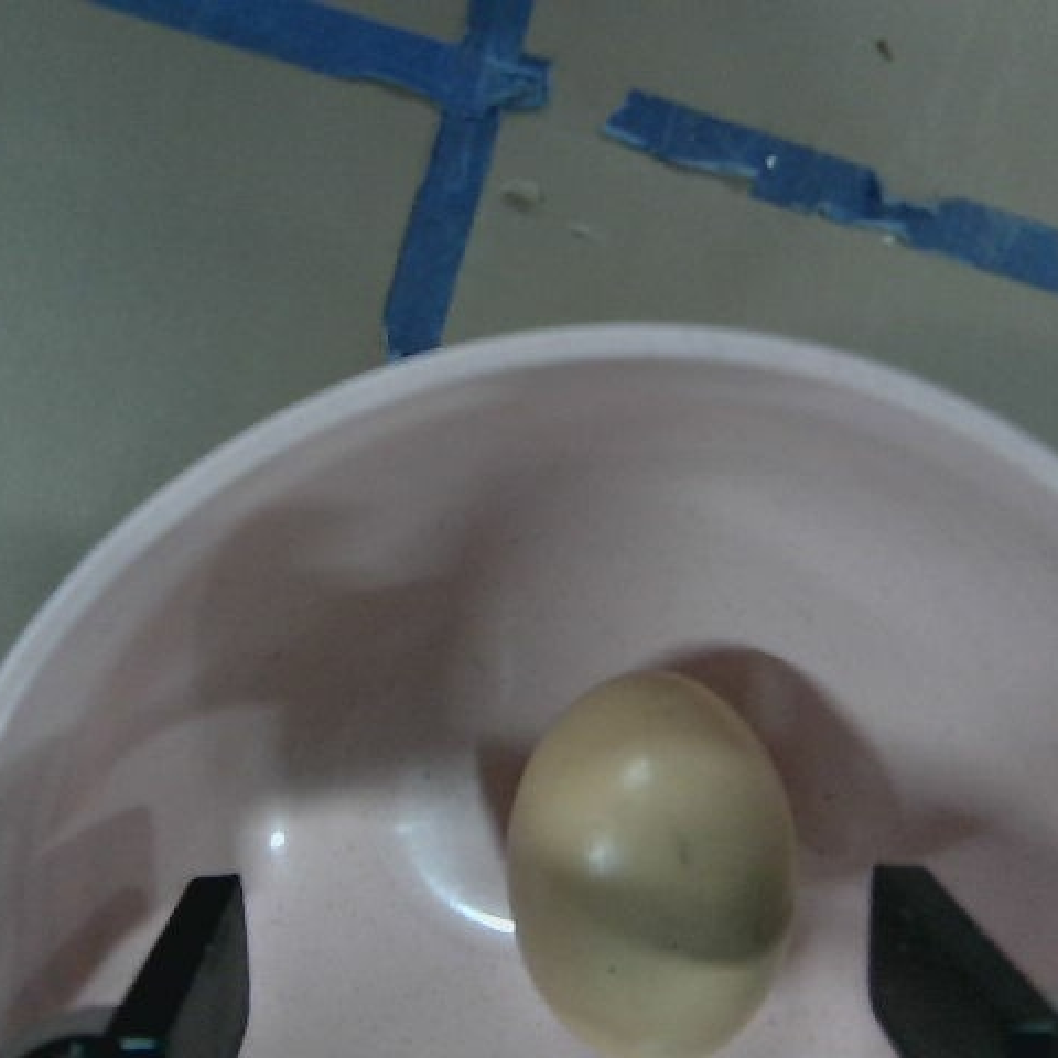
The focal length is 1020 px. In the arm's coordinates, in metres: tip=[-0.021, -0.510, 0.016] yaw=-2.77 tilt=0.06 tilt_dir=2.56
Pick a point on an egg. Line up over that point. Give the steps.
Egg: at (649, 849)
Spot straight below the gripper: (550, 898)
Error right in the image ~ 0.011 m
Error up in the image ~ 0.019 m
Image right, in the arm's axes = (cos(yaw), sin(yaw)) = (cos(-2.77), sin(-2.77)) = (-0.932, -0.363)
Image up, in the arm's axes = (-sin(yaw), cos(yaw)) = (0.363, -0.932)
Move = error right * image right + error up * image up = 0.011 * (-0.932, -0.363) + 0.019 * (0.363, -0.932) = (-0.003, -0.022) m
New position = tip + move = (-0.021, -0.510) + (-0.003, -0.022) = (-0.024, -0.532) m
Distance to move = sqrt((-0.003)**2 + (-0.022)**2) = 0.022 m
Lined up to begin with (within 0.02 m)? 0.022 >= 0.02, so no
